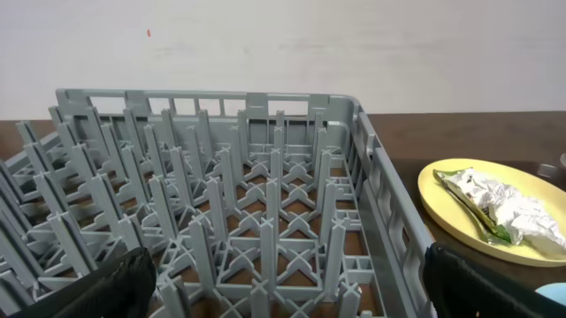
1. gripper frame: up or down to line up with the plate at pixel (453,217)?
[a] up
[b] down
[b] down
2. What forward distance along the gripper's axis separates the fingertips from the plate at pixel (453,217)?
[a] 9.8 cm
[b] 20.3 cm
[b] 20.3 cm
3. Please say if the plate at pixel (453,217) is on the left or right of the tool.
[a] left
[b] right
[b] right
